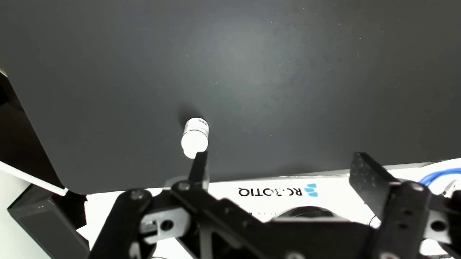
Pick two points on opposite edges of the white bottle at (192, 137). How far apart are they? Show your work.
True size ≈ 5.3 cm
Edge pixels: (182, 137), (207, 139)
Apparent size = sqrt((207 - 182)^2 + (139 - 137)^2) = 25 px
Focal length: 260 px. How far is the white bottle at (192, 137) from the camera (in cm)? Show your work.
Distance from the camera = focal length * true size / apparent size = 260 * 5.3 / 25 = 55.1 cm
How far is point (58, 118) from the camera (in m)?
0.600
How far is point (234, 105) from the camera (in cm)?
60.7
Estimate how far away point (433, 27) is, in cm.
54.4
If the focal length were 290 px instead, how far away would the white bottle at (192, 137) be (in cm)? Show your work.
Distance from the camera = focal length * true size / apparent size = 290 * 5.3 / 25 = 61.5 cm
